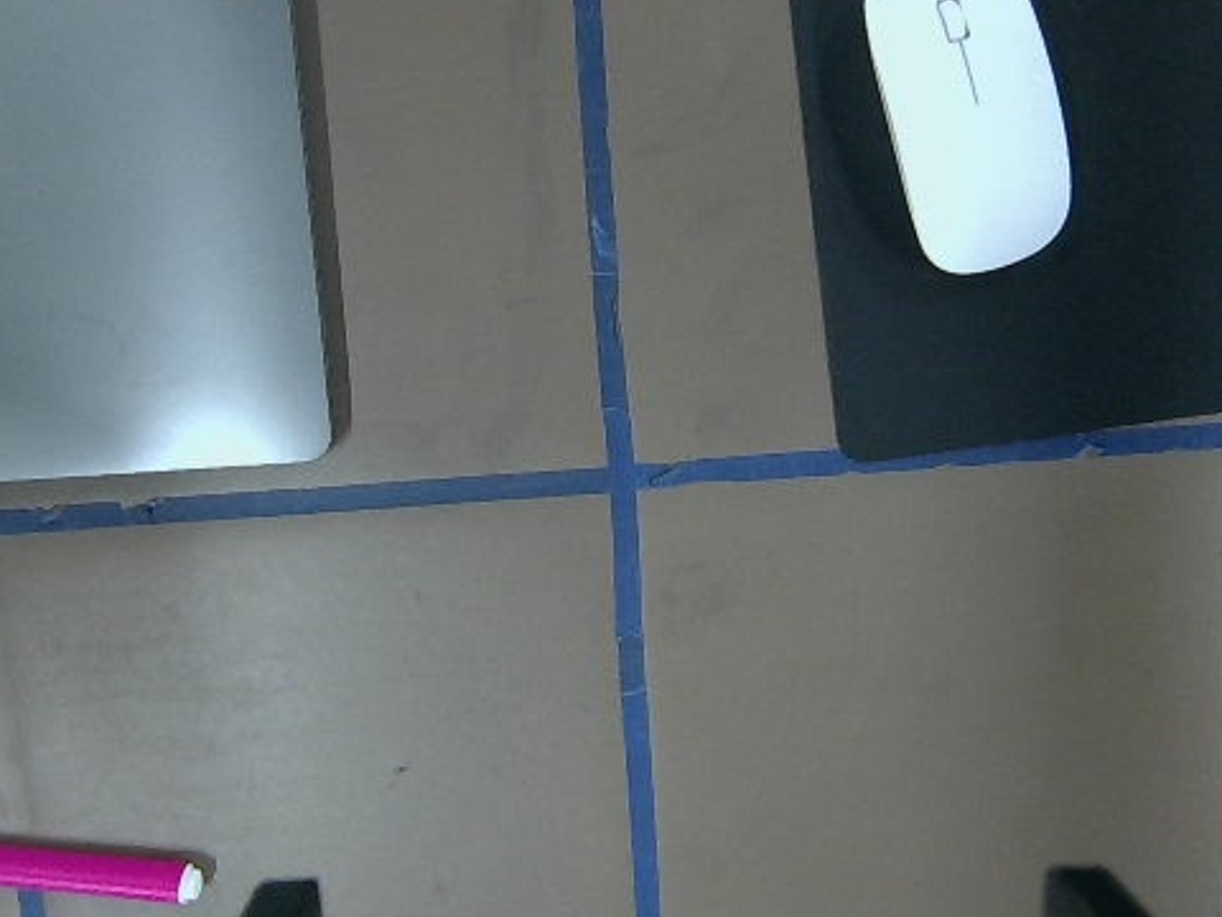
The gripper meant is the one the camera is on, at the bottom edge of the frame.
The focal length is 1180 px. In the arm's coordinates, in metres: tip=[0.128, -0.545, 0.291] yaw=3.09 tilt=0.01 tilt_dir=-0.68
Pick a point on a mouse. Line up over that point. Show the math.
Mouse: at (953, 29)
Spot straight below the gripper: (628, 558)
Gap right in the picture ≈ 0.113 m
Gap up in the picture ≈ 0.187 m
Picture right, in the arm's axes = (cos(yaw), sin(yaw)) = (cos(3.09), sin(3.09)) = (-0.999, 0.052)
Picture up, in the arm's axes = (-sin(yaw), cos(yaw)) = (-0.052, -0.999)
Move = gap right × picture right + gap up × picture up = 0.113 × (-0.999, 0.052) + 0.187 × (-0.052, -0.999) = (-0.123, -0.181) m
Goal = tip + move = (0.128, -0.545) + (-0.123, -0.181) = (0.005, -0.726) m
Distance to move = √((-0.123)² + (-0.181)²) = 0.219 m
Lined up already (within 0.02 m)? 0.219 ≥ 0.02, so no
